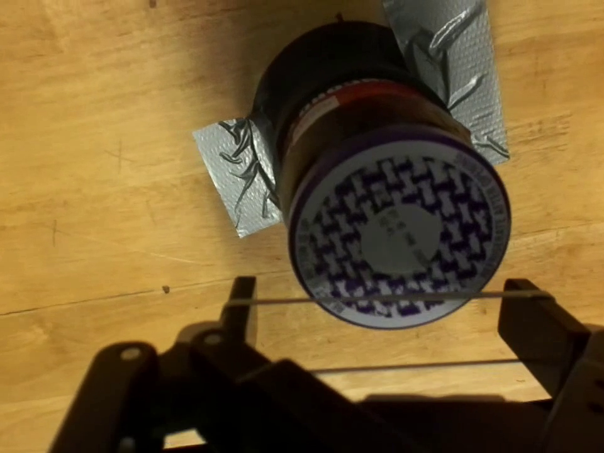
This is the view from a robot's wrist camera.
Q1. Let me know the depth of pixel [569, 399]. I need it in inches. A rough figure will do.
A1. The camera depth at pixel [569, 399] is 3 in.

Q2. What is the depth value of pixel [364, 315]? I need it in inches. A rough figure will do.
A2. The camera depth at pixel [364, 315] is 6 in.

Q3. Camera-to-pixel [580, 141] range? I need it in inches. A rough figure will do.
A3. Pixel [580, 141] sits 10 in from the camera.

